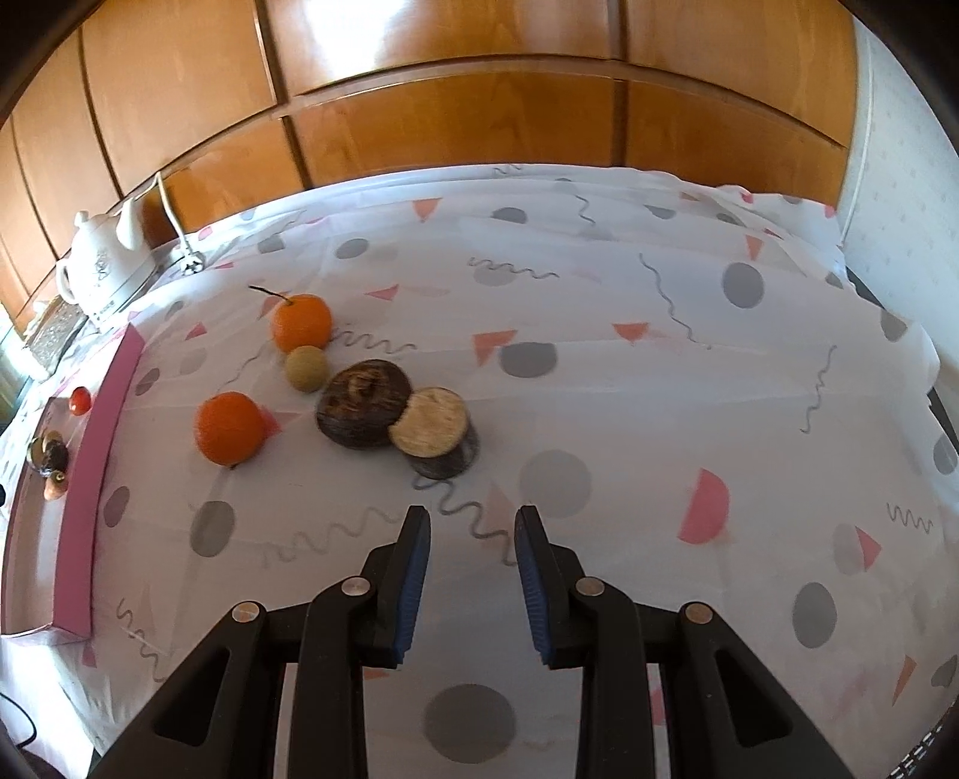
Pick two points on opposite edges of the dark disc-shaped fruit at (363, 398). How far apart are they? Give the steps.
True size ≈ 4.3 cm
Endpoints: (344, 446), (380, 359)
Size in pixels = √((380 - 344)² + (446 - 359)²) = 94 px
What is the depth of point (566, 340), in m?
0.196
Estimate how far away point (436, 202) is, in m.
0.269
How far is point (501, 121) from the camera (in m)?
0.305
